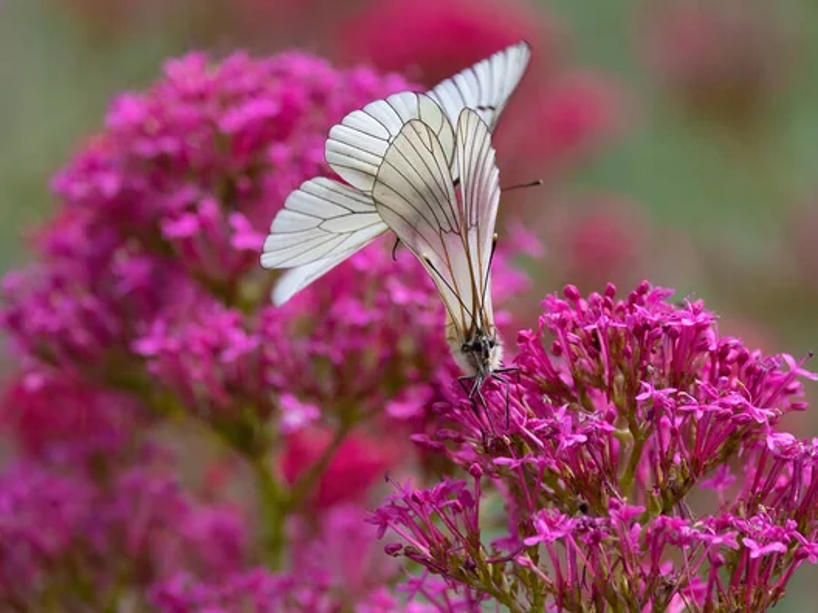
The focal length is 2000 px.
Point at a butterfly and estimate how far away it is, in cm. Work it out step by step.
Pixel: (450, 226)
Endpoints: (428, 124), (477, 393)
Size in pixels = √((477 − 428)² + (393 − 124)²) = 273 px
True size ≈ 3.8 cm
Depth = focal length × true size ÷ size in pixels = 2000 × 3.8 ÷ 273 = 27.8 cm
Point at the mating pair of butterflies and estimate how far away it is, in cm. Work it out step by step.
Pixel: (414, 197)
Endpoints: (284, 302), (513, 45)
Size in pixels = √((513 − 284)² + (302 − 45)²) = 344 px
True size ≈ 4.8 cm
Depth = focal length × true size ÷ size in pixels = 2000 × 4.8 ÷ 344 = 27.9 cm
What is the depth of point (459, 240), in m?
0.279
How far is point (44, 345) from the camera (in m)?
0.327
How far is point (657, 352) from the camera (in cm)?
26.9
